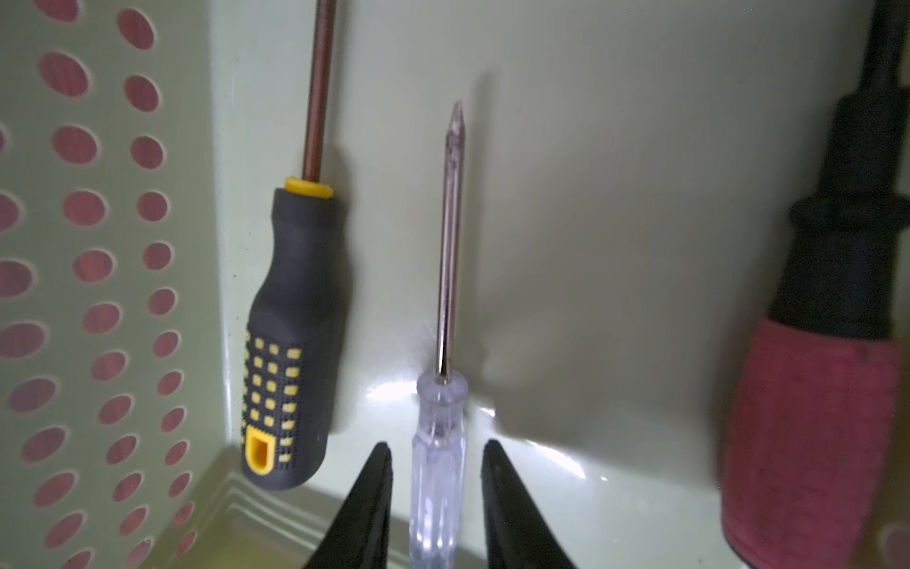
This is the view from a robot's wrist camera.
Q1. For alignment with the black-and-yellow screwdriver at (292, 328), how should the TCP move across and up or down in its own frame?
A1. 4.5cm left, 3.5cm up.

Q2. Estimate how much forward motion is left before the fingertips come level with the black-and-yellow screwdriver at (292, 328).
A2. About 1.5cm.

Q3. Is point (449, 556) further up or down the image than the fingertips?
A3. Down.

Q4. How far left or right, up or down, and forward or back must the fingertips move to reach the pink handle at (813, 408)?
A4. 7.4cm right, 3.8cm up, 1.5cm back.

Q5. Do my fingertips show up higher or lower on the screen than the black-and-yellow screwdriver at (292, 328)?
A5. Lower.

